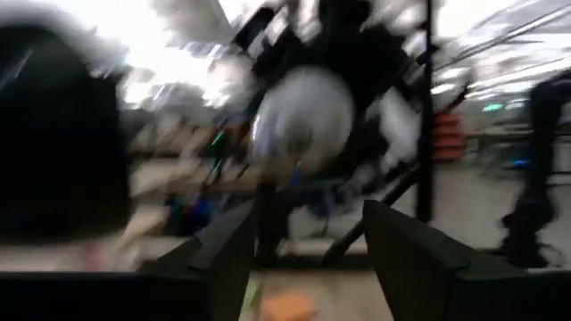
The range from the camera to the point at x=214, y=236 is 7 centimeters.
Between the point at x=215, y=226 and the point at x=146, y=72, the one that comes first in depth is the point at x=215, y=226.
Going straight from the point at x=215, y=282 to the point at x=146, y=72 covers 470 centimeters.
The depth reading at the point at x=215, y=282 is 6 centimeters.
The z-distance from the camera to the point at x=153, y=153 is 367 centimeters.
